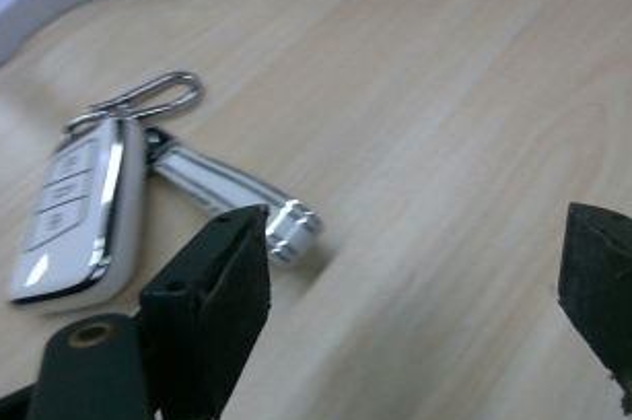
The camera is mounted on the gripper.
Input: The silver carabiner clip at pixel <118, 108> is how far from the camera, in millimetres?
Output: 191 mm
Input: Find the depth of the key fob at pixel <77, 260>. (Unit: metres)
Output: 0.136 m
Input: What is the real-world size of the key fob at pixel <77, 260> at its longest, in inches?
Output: 2.6 in
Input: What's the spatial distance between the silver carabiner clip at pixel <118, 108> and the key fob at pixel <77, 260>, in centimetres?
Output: 8.2 cm
